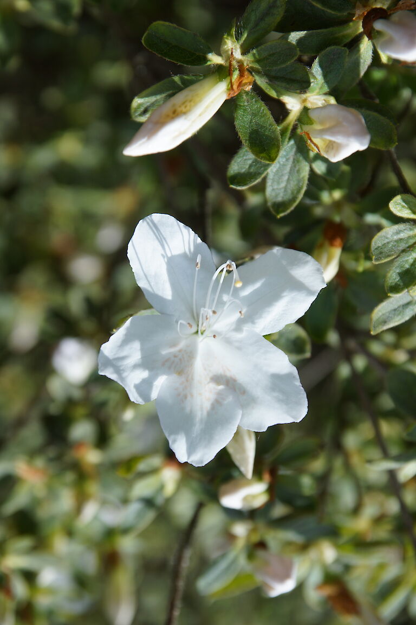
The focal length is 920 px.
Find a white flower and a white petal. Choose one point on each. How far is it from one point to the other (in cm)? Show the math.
White flower: pixel (210, 338), depth: about 22.0 cm
White petal: pixel (198, 405), depth: about 20.8 cm
Difference in the image plane: about 1.5 cm
Depth difference = 22.0 - 20.8 = 1.2 cm
Straight-line distance = sqrt(difference in the image plane^2 + depth difference^2) = sqrt(1.5^2 + 1.2^2) = 1.9 cm
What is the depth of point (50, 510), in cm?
28.4
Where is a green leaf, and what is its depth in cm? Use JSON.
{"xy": [288, 177], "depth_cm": 20.8}
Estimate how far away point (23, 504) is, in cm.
28.8
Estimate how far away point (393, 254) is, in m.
0.202
